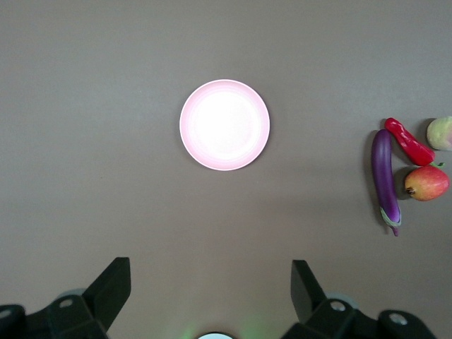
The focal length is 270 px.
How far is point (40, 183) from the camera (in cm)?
65.6
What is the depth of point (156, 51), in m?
0.605
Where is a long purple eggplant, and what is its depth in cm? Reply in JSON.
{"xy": [382, 166], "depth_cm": 60.2}
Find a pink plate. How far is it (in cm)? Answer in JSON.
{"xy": [224, 120], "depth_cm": 61.9}
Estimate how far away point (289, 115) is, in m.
0.622
